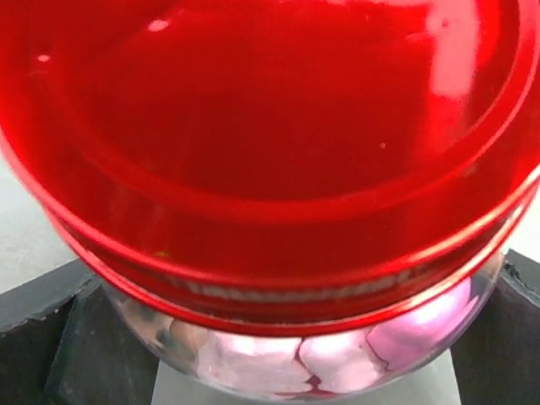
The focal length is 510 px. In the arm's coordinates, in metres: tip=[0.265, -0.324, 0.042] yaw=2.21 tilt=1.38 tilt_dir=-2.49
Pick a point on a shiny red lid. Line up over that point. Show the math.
Shiny red lid: at (283, 66)
Going straight down, the gripper lands at: (304, 224)
Gap right in the picture ≈ 0.007 m (measured in the arm's xy plane; from this camera angle, the point appears left of the landing spot)
Gap up in the picture ≈ -0.023 m (measured in the arm's xy plane; from this camera angle, the point appears above the landing spot)
Picture right, in the arm's axes = (cos(yaw), sin(yaw)) = (cos(2.21), sin(2.21)) = (-0.597, 0.803)
Picture up, in the arm's axes = (-sin(yaw), cos(yaw)) = (-0.803, -0.597)
Move = gap right · picture right + gap up · picture up = 0.007 · (-0.597, 0.803) + (-0.023) · (-0.803, -0.597) = (0.014, 0.019) m
New position = tip + move = (0.265, -0.324) + (0.014, 0.019) = (0.279, -0.305) m
Distance to move = √(0.014² + 0.019²) = 0.024 m
Lined up before the move (within 0.02 m)? 0.024 ≥ 0.02, so no
